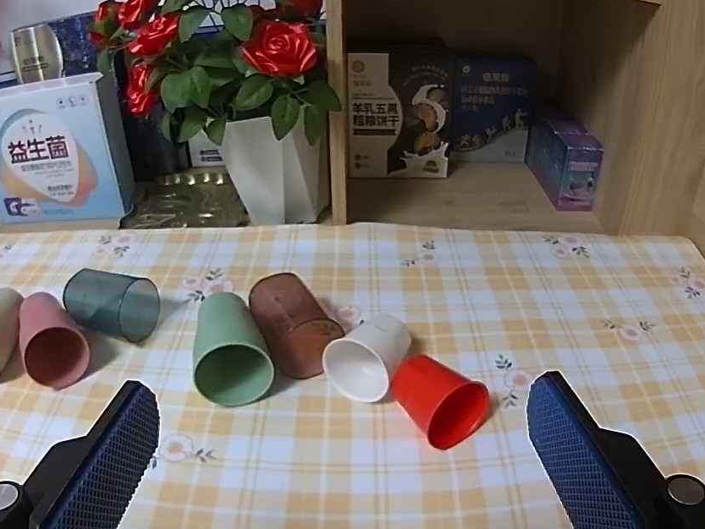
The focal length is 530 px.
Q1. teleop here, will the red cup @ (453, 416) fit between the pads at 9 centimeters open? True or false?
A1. True.

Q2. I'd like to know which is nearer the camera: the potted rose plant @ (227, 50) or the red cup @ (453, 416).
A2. red cup

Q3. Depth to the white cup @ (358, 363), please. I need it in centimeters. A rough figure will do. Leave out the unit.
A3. 48

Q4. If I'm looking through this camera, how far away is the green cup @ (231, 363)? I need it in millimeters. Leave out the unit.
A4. 497

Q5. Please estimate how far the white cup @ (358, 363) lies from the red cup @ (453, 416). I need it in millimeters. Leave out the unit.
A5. 102

